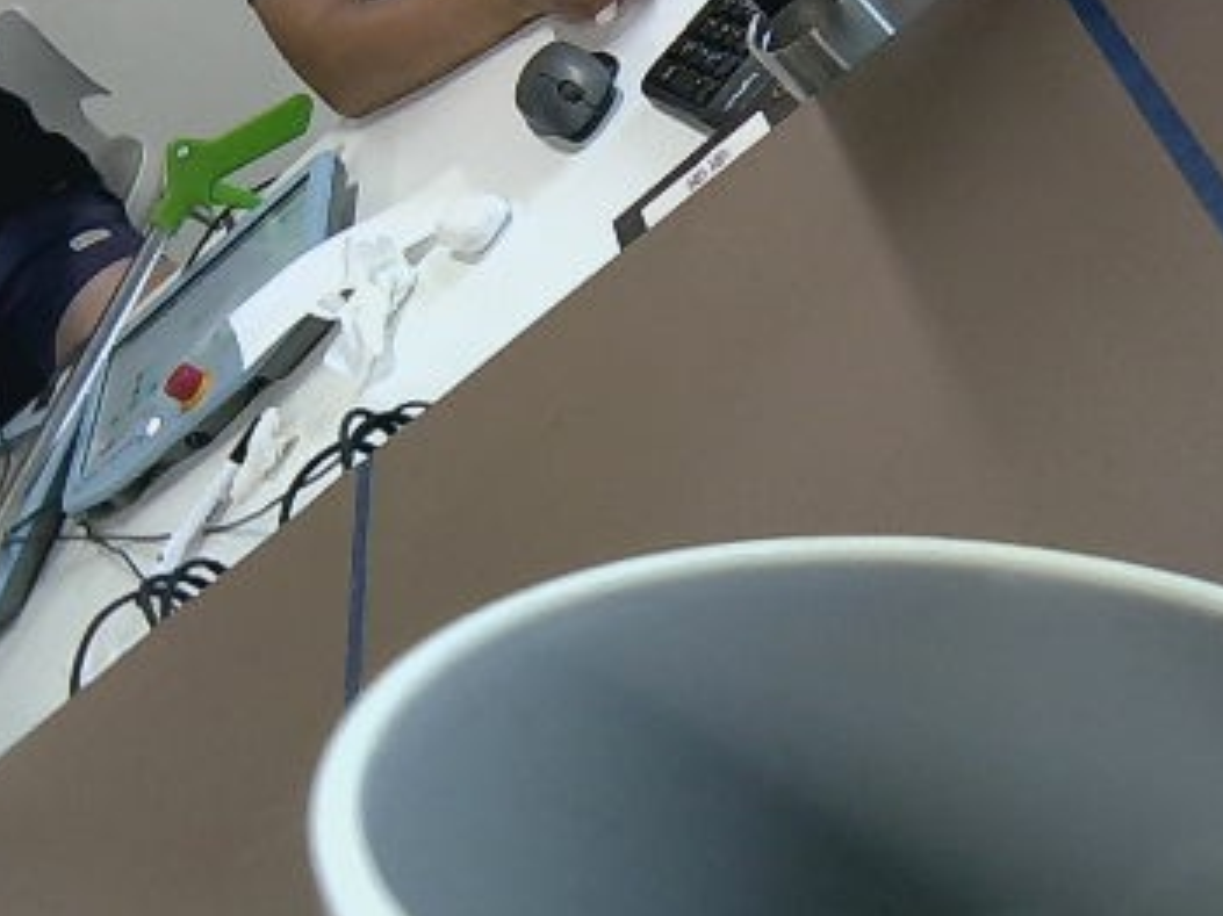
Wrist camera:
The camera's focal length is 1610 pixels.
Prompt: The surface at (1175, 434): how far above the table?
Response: approx. 0.0 inches

